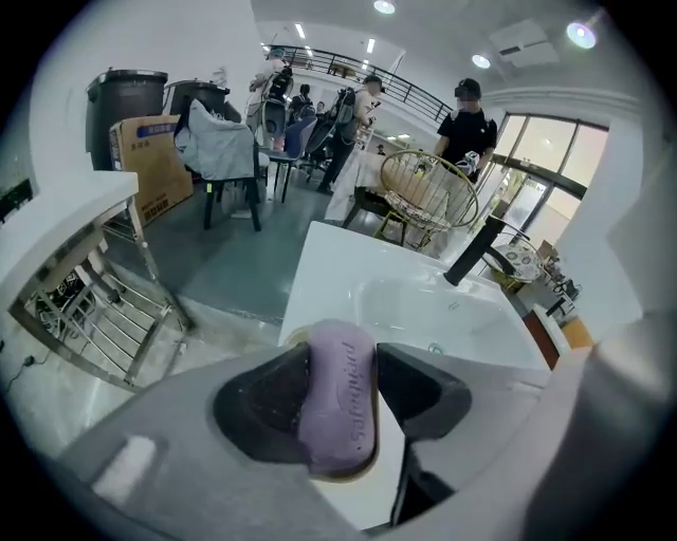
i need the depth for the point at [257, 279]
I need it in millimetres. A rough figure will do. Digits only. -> 715
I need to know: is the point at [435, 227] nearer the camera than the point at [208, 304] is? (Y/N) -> N.
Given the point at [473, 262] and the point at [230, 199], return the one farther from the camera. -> point at [230, 199]
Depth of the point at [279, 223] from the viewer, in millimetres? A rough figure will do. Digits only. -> 1125
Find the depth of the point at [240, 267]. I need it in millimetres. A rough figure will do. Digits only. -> 724
